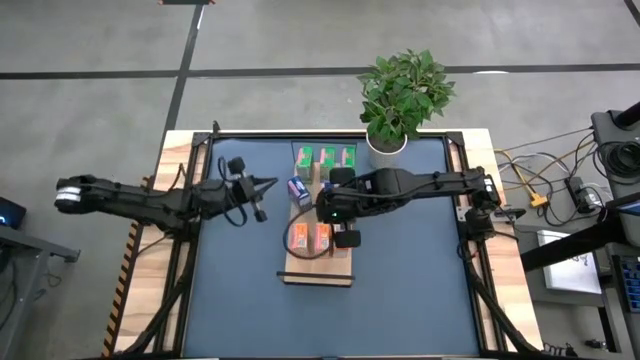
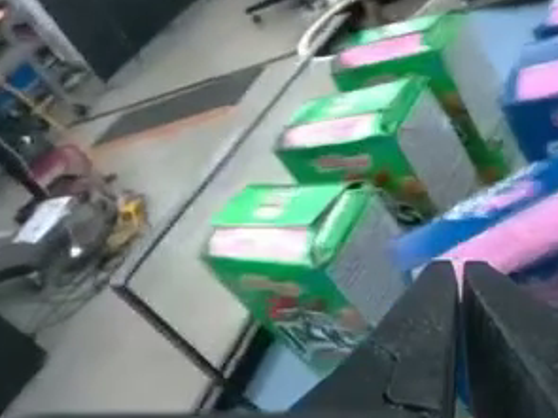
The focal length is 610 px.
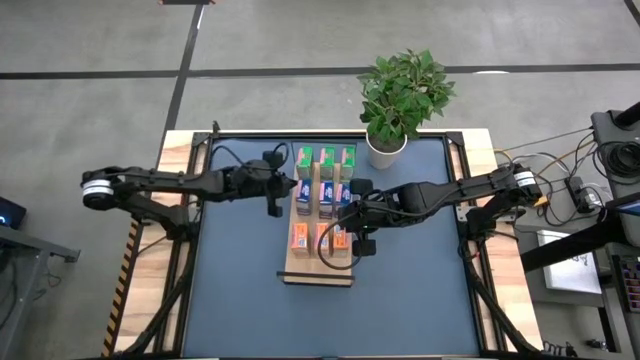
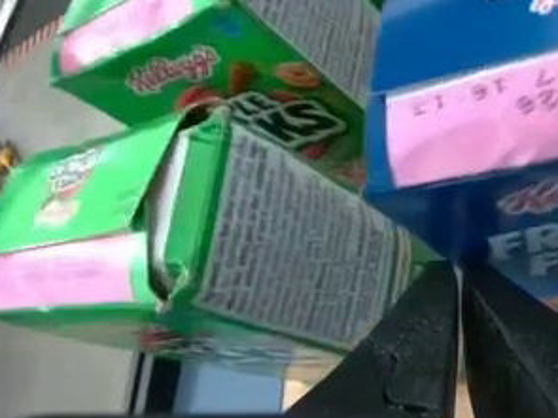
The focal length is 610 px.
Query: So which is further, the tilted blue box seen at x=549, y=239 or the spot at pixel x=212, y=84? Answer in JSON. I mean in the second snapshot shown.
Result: {"value": "spot at pixel x=212, y=84"}
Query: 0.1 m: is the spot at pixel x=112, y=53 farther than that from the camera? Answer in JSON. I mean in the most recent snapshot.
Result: {"value": true}
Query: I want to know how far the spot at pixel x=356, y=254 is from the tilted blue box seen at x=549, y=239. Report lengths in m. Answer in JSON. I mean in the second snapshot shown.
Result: {"value_m": 0.08}
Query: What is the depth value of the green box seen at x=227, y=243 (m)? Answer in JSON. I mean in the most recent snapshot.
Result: {"value_m": 0.12}
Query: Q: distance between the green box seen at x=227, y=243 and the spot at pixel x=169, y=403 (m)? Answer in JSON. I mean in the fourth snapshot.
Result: {"value_m": 0.25}
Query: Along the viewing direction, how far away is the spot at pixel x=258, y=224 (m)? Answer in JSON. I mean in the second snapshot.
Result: {"value_m": 0.24}
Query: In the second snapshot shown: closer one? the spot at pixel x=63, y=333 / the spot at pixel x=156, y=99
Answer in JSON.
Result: {"value": "spot at pixel x=63, y=333"}
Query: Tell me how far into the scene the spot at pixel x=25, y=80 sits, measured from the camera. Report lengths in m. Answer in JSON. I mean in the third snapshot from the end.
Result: {"value_m": 5.09}
